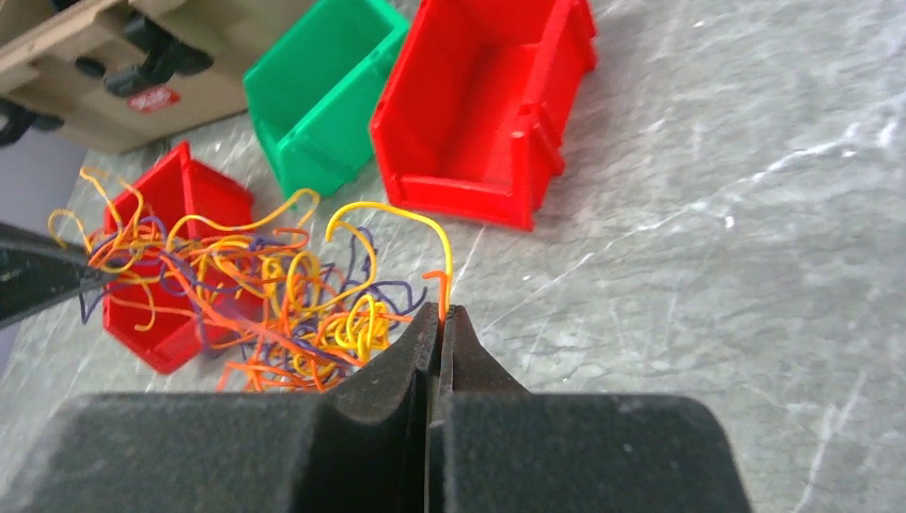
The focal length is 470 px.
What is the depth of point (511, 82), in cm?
38.2
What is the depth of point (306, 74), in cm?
44.1
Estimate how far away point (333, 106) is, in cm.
35.7
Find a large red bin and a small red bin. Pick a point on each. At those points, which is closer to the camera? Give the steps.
Large red bin: pixel (495, 61), depth ~ 39.6 cm
Small red bin: pixel (168, 186), depth ~ 45.6 cm
Compare the depths: 39.6 < 45.6
Closer to the camera: large red bin
